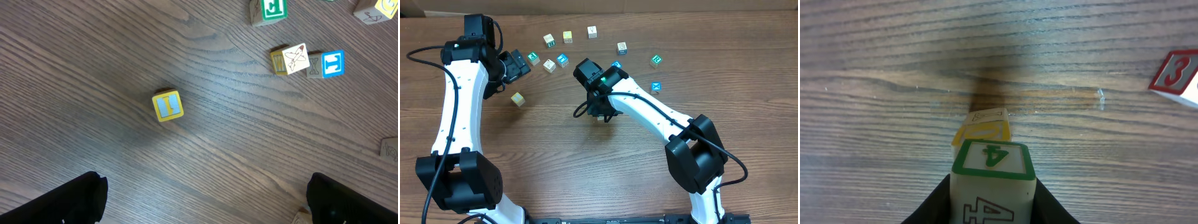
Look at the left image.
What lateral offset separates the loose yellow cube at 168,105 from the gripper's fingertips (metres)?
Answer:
Left: 0.034 m
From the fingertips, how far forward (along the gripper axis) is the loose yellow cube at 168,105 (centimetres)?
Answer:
13.5 cm
